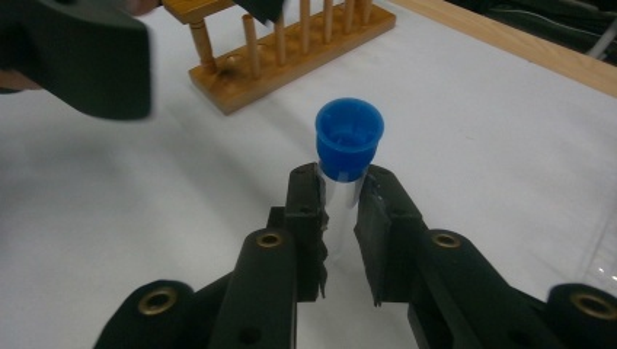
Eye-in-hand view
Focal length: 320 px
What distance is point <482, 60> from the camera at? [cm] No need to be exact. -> about 34 cm
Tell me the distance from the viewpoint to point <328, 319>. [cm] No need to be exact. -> about 19 cm
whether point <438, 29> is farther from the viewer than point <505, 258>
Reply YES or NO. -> YES
